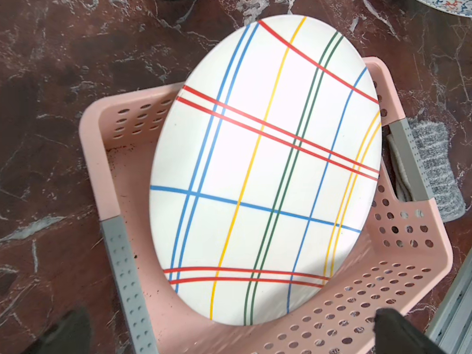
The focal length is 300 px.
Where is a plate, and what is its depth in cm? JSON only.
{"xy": [268, 162], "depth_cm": 25.3}
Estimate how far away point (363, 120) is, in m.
0.305
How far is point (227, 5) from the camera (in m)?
0.342
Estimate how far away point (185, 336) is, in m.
0.247
